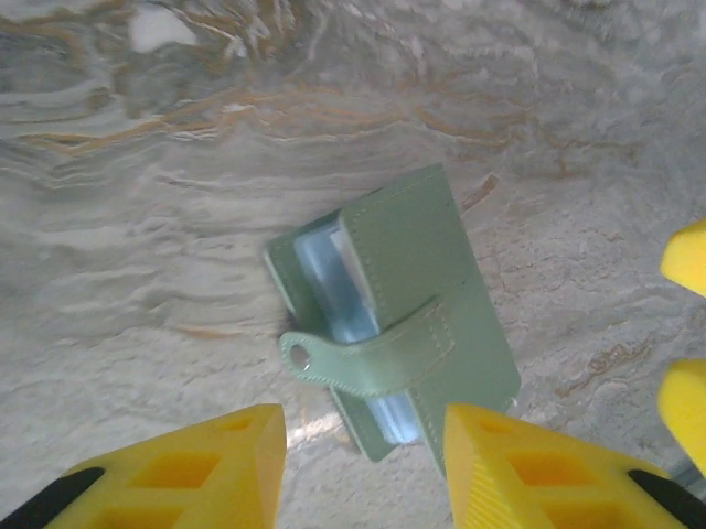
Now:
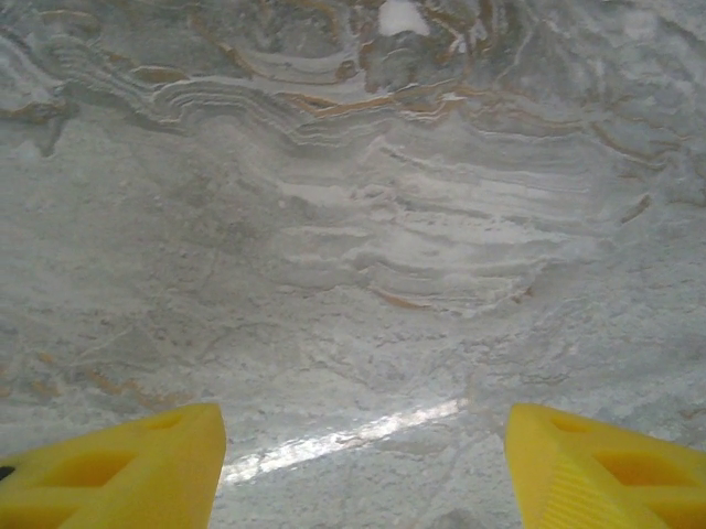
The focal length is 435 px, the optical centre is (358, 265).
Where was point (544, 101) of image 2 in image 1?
[352, 94]
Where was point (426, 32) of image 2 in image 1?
[193, 41]
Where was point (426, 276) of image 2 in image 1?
[232, 302]
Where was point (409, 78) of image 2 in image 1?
[179, 95]
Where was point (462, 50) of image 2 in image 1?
[242, 53]
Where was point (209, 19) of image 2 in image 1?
out of view
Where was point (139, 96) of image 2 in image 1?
out of view
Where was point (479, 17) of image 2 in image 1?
[257, 13]
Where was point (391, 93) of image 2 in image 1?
[158, 115]
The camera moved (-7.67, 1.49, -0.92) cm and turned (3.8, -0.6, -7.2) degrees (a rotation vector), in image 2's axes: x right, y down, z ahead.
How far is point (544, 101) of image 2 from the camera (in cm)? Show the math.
Same point in image 1: (352, 94)
Lens distortion: small
With the camera's turn undone = (352, 94) rotated by (-3.8, 0.6, 7.2) degrees = (376, 127)
Shift in x = 376 − 544 = -168 px
Pixels from centre = 376 − 358 = 18 px
Depth = (focal length × move right − pixels from centre × move ahead) ÷ shift = (435 × (-7.67) − 18 × (-0.92)) ÷ (-168) = (-3336.45 − (-16.56)) ÷ (-168) = -3319.89 ÷ (-168) = 19.8 cm
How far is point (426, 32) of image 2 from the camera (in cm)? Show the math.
Same point in image 1: (193, 41)
Lens distortion: small
With the camera's turn undone = (193, 41) rotated by (-3.8, 0.6, 7.2) degrees = (230, 59)
Shift in x = 230 − 426 = -196 px
Pixels from centre = 230 − 358 = -128 px
Depth = (focal length × move right − pixels from centre × move ahead) ÷ shift = (435 × (-7.67) − (-128) × (-0.92)) ÷ (-196) = (-3336.45 − 117.76) ÷ (-196) = -3454.21 ÷ (-196) = 17.6 cm
